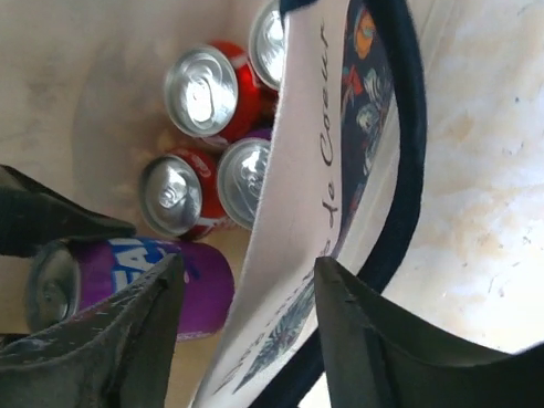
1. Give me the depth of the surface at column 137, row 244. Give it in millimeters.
~238 mm
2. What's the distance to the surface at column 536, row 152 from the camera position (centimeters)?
~28.5 cm
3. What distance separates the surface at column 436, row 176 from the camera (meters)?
~0.315 m
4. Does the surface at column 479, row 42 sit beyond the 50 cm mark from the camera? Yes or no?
no
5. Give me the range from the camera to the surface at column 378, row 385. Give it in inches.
~3.0 in
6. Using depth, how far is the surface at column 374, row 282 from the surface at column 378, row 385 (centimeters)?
~15.5 cm
